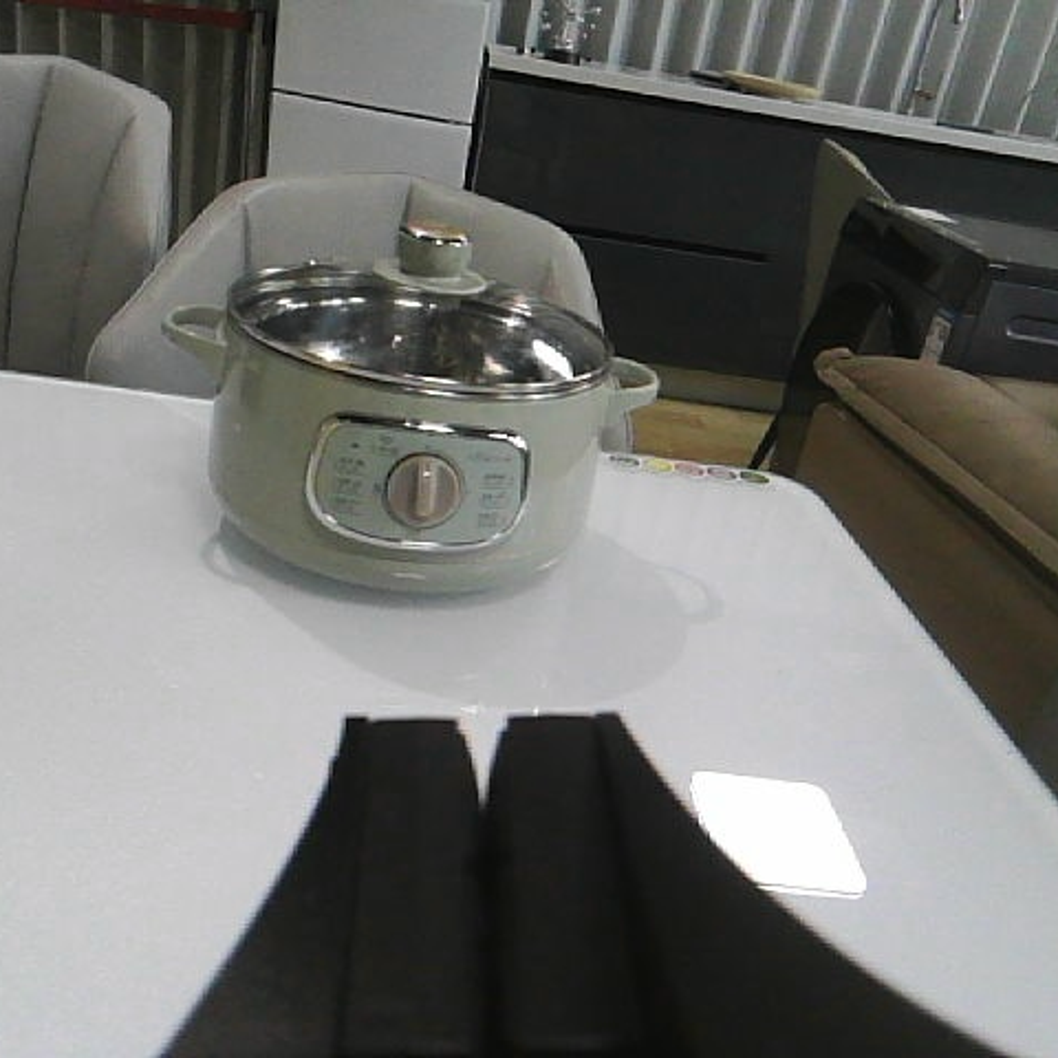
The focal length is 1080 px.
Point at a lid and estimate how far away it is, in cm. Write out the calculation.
Position in the image: (490, 342)
Opposite edges: (230, 312), (609, 353)
Span in pixels = √((609 − 230)² + (353 − 312)²) = 381 px
Actual span ≈ 22.8 cm
Depth = focal length × actual span / span in pixels = 1080 × 22.8 / 381 = 64.6 cm
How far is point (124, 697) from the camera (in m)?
0.52
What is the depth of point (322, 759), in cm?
50.0
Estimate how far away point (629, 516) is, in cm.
80.5
